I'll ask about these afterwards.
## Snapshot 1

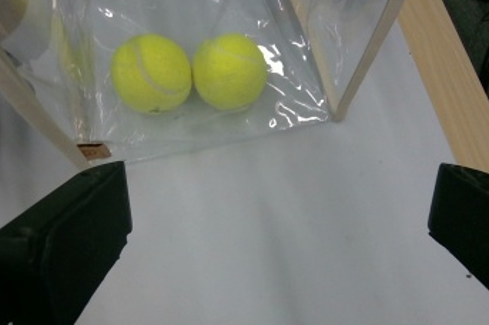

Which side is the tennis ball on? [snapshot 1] Left
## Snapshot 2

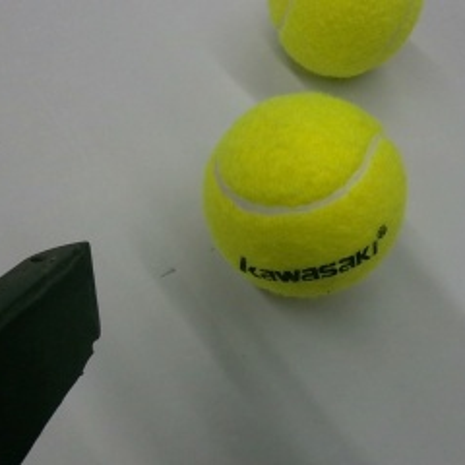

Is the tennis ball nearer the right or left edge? Right
